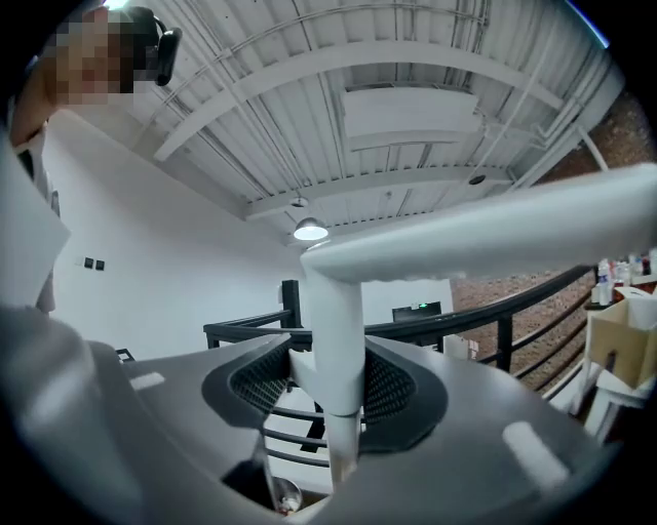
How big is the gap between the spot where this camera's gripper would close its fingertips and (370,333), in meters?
0.49

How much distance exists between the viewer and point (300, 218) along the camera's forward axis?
12.570ft

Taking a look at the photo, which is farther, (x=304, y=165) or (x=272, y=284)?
(x=272, y=284)

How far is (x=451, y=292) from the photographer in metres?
4.80

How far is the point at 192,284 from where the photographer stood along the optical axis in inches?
67.09

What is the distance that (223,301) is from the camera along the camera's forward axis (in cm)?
217.6

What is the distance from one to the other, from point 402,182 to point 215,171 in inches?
118.88

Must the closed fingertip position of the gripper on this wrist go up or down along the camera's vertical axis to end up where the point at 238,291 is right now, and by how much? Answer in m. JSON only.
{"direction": "down", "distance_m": 0.555}

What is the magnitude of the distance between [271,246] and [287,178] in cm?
184.2

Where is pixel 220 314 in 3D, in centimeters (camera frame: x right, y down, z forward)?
(-163.3, 88.3, 206.9)

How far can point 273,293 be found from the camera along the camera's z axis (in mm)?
3583

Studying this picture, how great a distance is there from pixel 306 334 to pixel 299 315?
4.159ft

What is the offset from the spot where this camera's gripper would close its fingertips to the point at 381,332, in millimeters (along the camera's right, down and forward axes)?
(206, 212, 391)

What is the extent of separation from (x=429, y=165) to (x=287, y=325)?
128.73 inches

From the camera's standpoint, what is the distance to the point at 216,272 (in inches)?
83.69

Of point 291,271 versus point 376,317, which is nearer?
point 291,271

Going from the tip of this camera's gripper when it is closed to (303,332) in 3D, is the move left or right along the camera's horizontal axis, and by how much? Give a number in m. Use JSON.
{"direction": "left", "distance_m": 0.079}

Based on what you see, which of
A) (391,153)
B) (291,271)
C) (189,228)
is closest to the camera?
(189,228)

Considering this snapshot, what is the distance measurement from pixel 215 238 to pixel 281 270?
211.3 cm

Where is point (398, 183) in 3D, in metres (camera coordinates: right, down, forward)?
(1.211, -1.230, 2.258)

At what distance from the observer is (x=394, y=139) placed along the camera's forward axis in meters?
1.42

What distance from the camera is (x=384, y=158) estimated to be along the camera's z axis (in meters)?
2.08

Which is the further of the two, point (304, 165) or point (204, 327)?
point (304, 165)

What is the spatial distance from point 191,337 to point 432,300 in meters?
6.69

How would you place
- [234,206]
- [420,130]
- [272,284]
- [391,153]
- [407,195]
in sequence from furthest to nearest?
[272,284], [407,195], [234,206], [391,153], [420,130]

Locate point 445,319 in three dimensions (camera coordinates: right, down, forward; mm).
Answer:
(433, 223, 455)

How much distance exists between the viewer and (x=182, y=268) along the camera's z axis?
1580 mm
